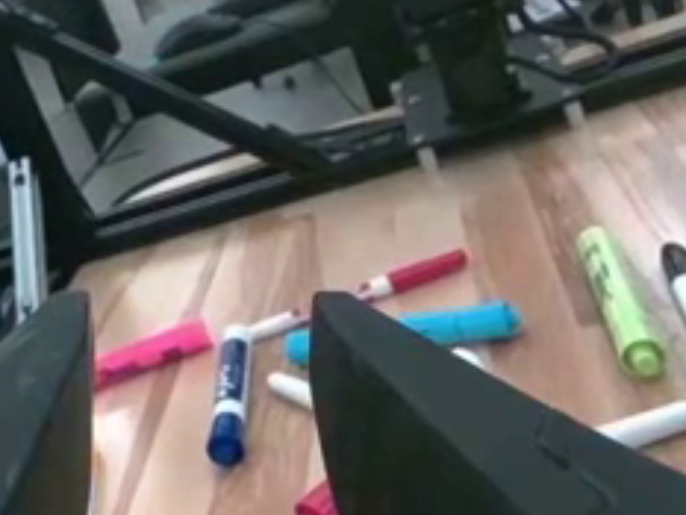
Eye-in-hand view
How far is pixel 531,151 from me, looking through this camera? 71.2 centimetres
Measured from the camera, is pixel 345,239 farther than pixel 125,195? no
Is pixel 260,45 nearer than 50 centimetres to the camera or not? no
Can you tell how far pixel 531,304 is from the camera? 52.6 centimetres
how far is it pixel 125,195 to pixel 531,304 46.7 centimetres
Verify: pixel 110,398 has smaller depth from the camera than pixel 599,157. yes
